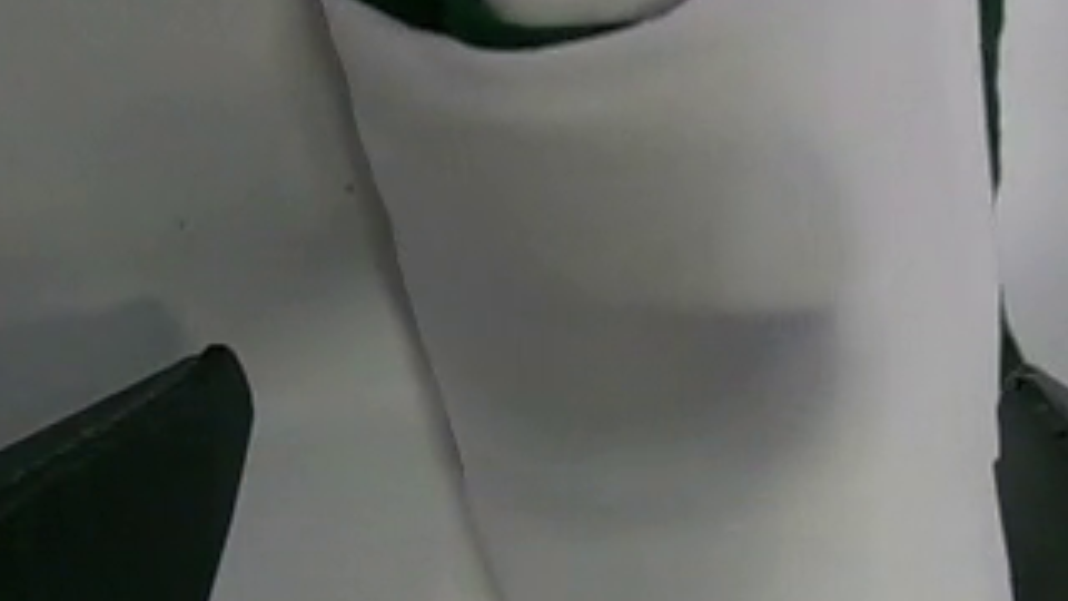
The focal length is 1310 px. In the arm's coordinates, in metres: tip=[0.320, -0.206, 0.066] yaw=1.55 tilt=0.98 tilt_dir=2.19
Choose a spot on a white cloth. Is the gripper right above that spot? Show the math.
White cloth: pixel (692, 232)
Spot straight below the gripper: (325, 270)
Offset right in the image ≈ 0.023 m
Offset up in the image ≈ 0.011 m
Image right, in the arm's axes = (cos(yaw), sin(yaw)) = (cos(1.55), sin(1.55)) = (0.021, 1.000)
Image up, in the arm's axes = (-sin(yaw), cos(yaw)) = (-1.000, 0.021)
Move = offset right · image right + offset up · image up = 0.023 · (0.021, 1.000) + 0.011 · (-1.000, 0.021) = (-0.011, 0.023) m
Target = tip + move = (0.320, -0.206) + (-0.011, 0.023) = (0.309, -0.183) m
Length of the move = √((-0.011)² + 0.023²) = 0.025 m
Lined up (within 0.02 m)? 0.025 ≥ 0.02, so no
